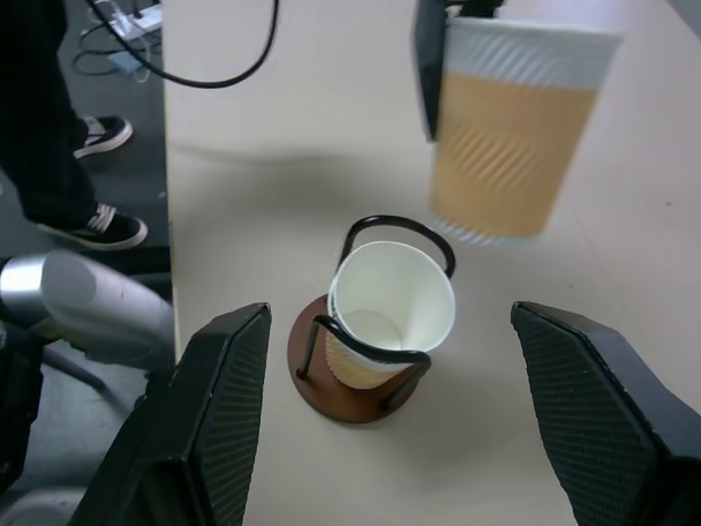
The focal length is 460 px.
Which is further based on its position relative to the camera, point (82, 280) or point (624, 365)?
point (82, 280)

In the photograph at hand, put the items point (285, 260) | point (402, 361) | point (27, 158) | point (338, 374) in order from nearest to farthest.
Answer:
point (402, 361)
point (338, 374)
point (285, 260)
point (27, 158)

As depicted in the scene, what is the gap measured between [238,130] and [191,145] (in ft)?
0.16

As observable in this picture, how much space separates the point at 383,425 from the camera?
1.070 ft

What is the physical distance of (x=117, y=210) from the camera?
3.923 feet

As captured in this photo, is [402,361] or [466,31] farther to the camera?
[402,361]

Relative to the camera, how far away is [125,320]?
0.49 metres

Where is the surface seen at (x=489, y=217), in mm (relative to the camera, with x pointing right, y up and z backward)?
(63, 21, -207)

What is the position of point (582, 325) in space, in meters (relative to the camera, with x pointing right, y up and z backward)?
(0.041, -0.011, -0.081)

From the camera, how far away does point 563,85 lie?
0.17 m

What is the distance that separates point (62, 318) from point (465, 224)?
40.5 centimetres

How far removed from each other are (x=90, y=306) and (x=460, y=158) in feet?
1.37

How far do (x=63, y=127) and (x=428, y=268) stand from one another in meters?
1.00

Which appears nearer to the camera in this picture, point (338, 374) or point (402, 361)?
point (402, 361)

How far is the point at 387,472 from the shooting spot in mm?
311

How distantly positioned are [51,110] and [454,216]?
1001mm

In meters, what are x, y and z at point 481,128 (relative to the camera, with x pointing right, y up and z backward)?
(0.053, 0.055, -0.186)

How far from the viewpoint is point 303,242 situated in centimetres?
39.4

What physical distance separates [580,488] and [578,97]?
0.488ft

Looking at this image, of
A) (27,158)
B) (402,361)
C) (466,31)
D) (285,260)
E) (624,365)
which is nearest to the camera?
(624,365)

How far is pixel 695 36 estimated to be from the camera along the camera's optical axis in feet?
2.31

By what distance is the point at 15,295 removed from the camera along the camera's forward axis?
415mm

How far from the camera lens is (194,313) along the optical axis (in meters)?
0.35
